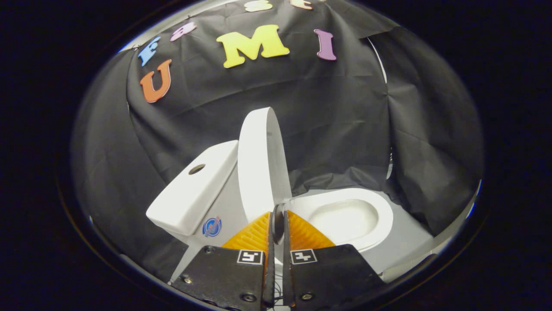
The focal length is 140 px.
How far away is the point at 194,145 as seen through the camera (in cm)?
80.2

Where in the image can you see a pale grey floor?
(406, 246)

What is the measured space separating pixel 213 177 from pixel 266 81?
2.343 ft

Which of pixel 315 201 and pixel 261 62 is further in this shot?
pixel 261 62

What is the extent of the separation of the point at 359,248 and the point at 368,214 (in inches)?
8.26

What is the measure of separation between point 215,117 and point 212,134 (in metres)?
0.135

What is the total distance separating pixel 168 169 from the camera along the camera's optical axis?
2.647ft

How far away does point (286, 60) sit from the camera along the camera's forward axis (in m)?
0.617

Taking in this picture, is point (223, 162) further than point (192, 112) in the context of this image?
No

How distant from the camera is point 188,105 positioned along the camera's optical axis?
66.3cm

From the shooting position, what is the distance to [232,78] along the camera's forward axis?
25.16 inches

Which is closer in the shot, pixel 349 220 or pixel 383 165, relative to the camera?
pixel 349 220

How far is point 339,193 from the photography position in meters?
0.495

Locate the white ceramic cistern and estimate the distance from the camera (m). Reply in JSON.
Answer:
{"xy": [191, 191], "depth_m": 0.189}

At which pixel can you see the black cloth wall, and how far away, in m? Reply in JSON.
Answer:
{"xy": [337, 121], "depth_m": 0.907}

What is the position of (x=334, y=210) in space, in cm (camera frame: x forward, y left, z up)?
(48.8, -21.7, -24.1)

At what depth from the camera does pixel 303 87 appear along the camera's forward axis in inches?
29.42

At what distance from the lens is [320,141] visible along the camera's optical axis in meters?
0.991

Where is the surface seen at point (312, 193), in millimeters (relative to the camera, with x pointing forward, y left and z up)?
(1109, -272, -349)

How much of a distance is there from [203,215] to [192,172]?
0.138 meters
